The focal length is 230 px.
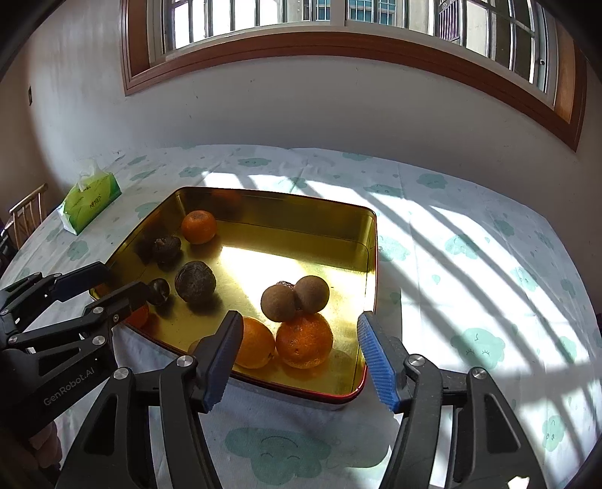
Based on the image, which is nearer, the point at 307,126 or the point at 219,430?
the point at 219,430

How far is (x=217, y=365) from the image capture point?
0.242 ft

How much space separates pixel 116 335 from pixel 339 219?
10.19 inches

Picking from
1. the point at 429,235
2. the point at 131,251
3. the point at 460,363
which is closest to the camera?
the point at 460,363

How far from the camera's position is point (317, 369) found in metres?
0.16

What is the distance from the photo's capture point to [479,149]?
41.0cm

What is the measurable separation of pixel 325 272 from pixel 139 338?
191mm

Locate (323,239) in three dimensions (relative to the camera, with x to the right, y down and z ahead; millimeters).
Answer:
(26, -18, 254)

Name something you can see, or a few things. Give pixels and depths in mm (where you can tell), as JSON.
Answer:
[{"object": "longans", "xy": [278, 302], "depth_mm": 145}, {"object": "wooden chair", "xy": [26, 214]}, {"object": "gold tin tray", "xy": [371, 263]}, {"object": "green tissue box", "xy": [88, 205]}]

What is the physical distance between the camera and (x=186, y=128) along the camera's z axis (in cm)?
61.0

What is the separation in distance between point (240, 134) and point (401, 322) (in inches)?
24.85

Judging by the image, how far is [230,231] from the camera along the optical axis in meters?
0.27

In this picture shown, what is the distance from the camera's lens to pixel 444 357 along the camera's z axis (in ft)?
0.51

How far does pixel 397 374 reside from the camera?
0.07 m

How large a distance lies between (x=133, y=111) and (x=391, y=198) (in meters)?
0.95

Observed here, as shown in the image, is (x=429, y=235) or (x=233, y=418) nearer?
(x=233, y=418)

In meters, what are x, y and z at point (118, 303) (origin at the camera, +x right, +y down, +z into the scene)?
(-0.112, 0.030, 0.108)

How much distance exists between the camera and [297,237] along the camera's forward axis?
25.7cm
